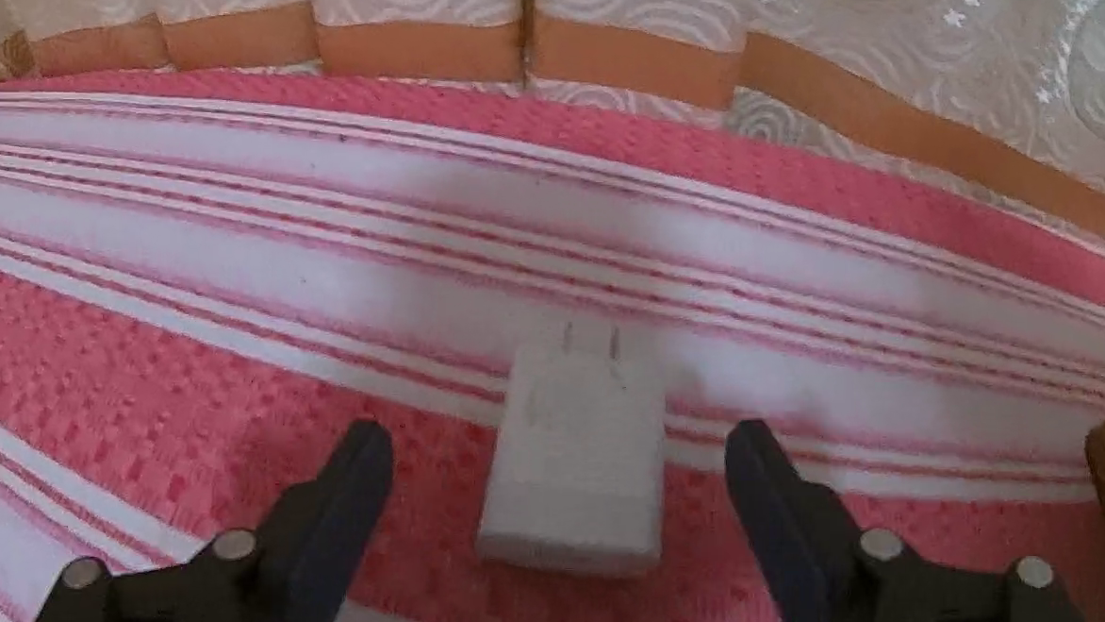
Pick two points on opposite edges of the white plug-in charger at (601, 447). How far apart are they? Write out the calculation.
True size ~ 3.5 cm
Edge pixels: (498, 436), (662, 455)
Size in pixels = sqrt((662 - 498)**2 + (455 - 436)**2) = 165 px
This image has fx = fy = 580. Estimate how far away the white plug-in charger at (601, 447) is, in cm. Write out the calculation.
Depth = focal length * true size / size in pixels = 580 * 3.5 / 165 = 12.3 cm
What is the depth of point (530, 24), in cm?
22.4
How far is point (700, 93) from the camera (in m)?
0.235
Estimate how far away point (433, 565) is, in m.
0.115
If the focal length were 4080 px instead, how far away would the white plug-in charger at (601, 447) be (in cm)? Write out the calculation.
Depth = focal length * true size / size in pixels = 4080 * 3.5 / 165 = 86.5 cm
